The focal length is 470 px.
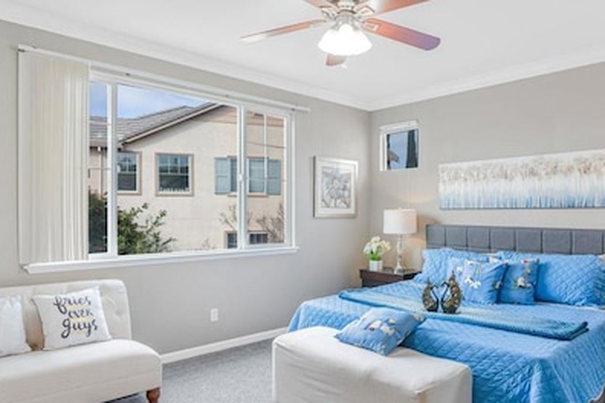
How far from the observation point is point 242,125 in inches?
192

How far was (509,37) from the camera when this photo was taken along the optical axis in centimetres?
371

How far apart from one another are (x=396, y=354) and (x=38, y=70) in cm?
321

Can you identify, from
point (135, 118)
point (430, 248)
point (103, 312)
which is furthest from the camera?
point (430, 248)

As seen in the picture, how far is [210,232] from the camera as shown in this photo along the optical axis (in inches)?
193

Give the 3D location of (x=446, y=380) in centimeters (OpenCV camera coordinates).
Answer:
(75, 93, 230)

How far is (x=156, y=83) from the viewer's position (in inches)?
168

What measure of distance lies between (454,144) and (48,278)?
4.00m

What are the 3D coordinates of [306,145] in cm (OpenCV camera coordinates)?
(6, -62, 533)

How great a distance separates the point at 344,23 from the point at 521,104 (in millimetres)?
2535

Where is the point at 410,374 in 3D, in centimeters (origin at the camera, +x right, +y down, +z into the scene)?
(57, 91, 235)

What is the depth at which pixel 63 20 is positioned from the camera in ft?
12.2

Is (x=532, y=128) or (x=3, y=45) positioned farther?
(x=532, y=128)

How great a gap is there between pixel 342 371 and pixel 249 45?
284 cm

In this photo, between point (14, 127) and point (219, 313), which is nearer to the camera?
point (14, 127)

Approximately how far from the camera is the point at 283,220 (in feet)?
17.1

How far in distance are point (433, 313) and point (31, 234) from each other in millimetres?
2931

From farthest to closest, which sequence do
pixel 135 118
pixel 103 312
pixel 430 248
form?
pixel 430 248
pixel 135 118
pixel 103 312

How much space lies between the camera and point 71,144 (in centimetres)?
376

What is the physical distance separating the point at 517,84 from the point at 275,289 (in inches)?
127

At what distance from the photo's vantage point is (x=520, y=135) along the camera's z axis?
4474mm

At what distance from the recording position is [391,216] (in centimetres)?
515
